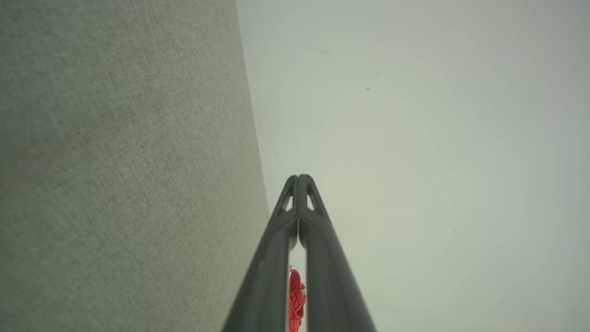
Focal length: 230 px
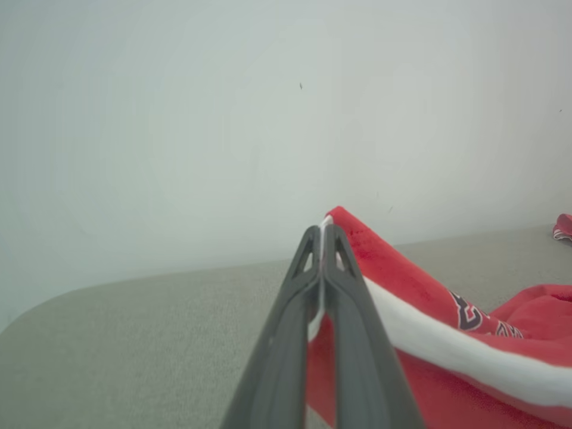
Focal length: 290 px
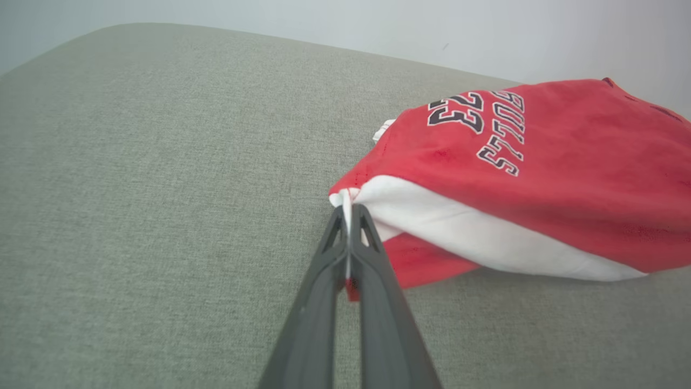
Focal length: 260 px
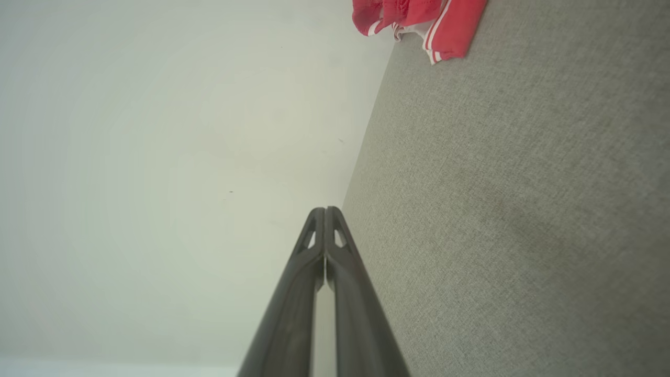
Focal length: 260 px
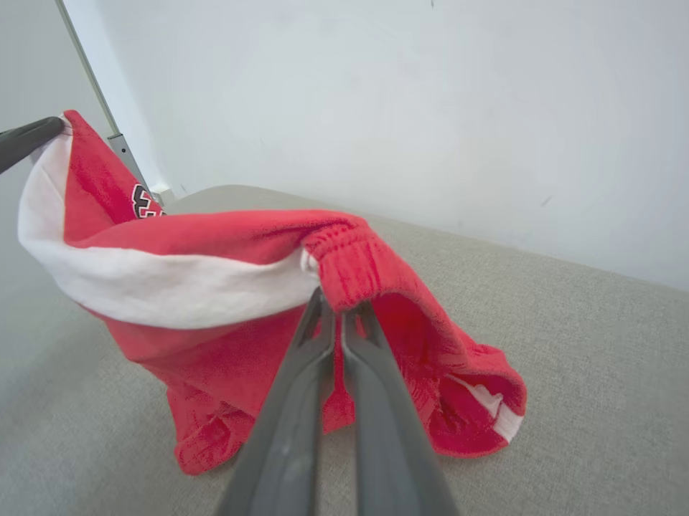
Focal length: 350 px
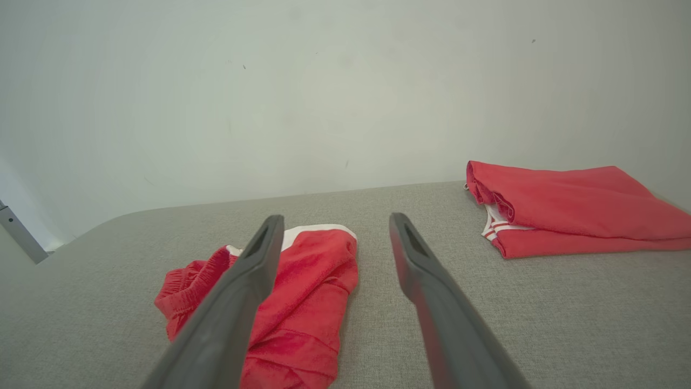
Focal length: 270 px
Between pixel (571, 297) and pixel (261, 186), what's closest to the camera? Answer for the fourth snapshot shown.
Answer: pixel (571, 297)
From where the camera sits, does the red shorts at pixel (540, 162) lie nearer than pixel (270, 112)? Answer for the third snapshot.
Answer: yes
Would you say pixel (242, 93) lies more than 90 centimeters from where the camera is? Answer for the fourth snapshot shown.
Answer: no
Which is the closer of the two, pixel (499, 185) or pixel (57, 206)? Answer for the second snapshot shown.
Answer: pixel (57, 206)
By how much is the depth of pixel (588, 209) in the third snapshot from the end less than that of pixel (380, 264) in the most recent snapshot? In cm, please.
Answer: 17.5
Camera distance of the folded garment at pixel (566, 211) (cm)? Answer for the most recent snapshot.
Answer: 28.5
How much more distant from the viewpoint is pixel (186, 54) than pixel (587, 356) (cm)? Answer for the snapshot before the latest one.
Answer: 57.3
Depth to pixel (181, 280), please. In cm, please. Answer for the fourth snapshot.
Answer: 79.0
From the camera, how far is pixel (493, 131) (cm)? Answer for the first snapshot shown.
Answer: 36.6
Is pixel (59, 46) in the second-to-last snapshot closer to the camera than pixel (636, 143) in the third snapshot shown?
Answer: no
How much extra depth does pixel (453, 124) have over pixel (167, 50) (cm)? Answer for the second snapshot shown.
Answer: 8.2
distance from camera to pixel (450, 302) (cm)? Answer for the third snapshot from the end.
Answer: 19.2
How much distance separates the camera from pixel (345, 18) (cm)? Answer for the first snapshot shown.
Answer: 38.3
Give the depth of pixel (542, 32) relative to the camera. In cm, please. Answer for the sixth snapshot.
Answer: 46.6
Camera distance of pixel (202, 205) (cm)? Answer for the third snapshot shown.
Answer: 16.4
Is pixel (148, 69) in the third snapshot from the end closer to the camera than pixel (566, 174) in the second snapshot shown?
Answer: yes
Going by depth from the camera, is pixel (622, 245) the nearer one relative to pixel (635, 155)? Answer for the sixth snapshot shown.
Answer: yes
